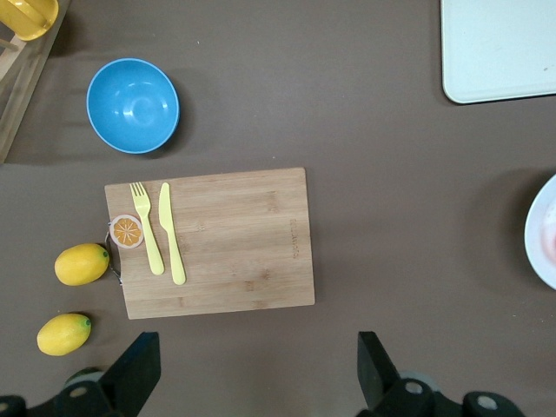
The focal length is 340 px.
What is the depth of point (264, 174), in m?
0.546
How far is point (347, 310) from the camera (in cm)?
59.8
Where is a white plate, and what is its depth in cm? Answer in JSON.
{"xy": [541, 217], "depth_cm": 55.2}
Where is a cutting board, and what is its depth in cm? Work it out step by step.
Pixel: (241, 221)
Endpoints: (119, 251), (310, 235)
Apparent span = √((310 - 119)² + (251 - 235)²) = 192 px
Physical span ≈ 32.2 cm
Distance = focal length × physical span / apparent span = 340 × 32.2 / 192 = 57.0 cm
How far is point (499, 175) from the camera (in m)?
0.562
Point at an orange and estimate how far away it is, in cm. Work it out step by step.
Pixel: (126, 229)
Endpoints: (109, 231), (142, 231)
Apparent span = 142 - 109 = 33 px
Physical span ≈ 5.4 cm
Distance = focal length × physical span / apparent span = 340 × 5.4 / 33 = 55.6 cm
